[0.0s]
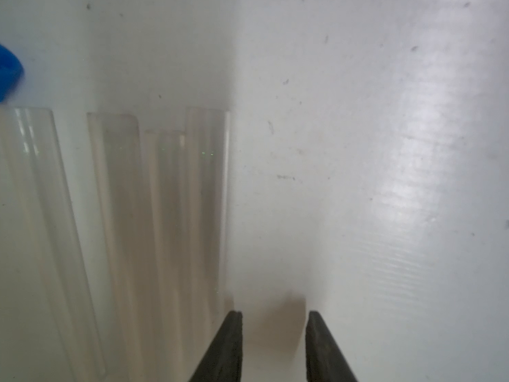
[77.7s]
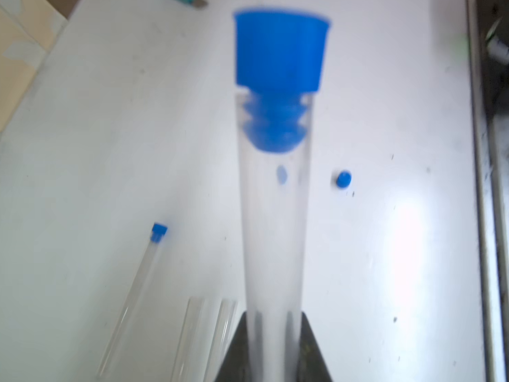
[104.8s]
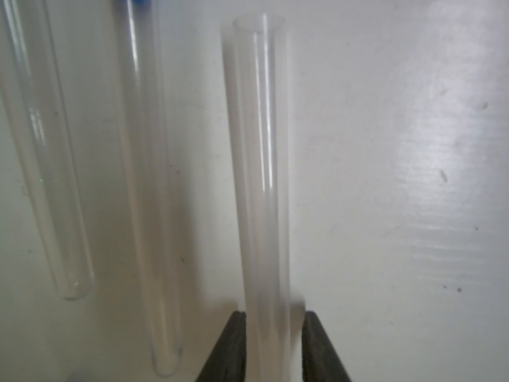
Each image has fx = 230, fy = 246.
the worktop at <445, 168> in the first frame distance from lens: 7 centimetres
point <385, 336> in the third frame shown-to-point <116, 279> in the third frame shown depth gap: 2 centimetres
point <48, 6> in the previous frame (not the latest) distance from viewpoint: 48 centimetres
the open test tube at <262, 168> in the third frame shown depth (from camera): 8 centimetres
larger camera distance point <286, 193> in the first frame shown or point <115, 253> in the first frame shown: point <115, 253> in the first frame shown
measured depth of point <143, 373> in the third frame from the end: 14 centimetres
